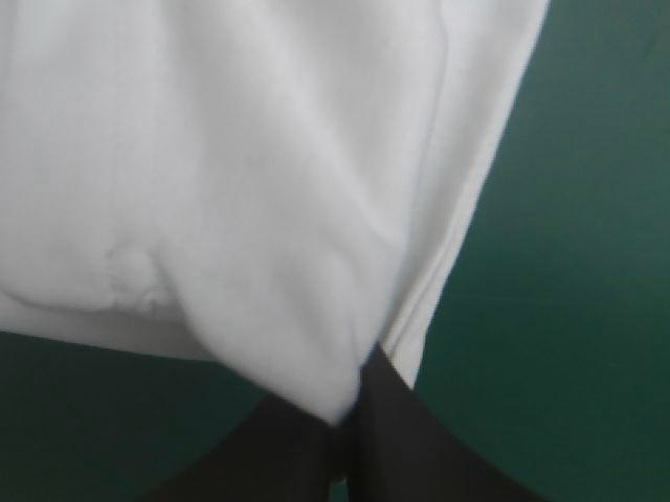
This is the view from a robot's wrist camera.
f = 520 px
- farthest of point (632,177) and point (309,461): point (632,177)
- point (430,141) camera range: 133 mm
- lens-to-point (291,409) distance: 83 mm
- point (319,378) depth value: 93 mm
- point (171,445) distance from lens: 178 mm
